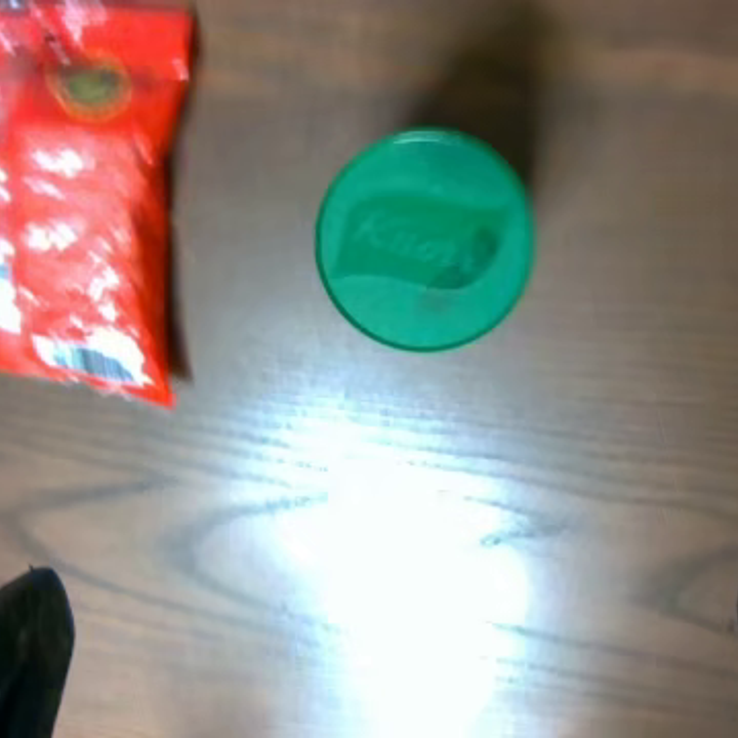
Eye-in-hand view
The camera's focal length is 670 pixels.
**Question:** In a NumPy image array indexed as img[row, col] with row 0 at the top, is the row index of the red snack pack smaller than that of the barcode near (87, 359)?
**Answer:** Yes

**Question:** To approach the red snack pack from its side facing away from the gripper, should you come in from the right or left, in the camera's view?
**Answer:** Left

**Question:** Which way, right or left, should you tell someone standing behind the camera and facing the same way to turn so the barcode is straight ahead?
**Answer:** Left

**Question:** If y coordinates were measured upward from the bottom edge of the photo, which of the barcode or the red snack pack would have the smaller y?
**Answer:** The barcode

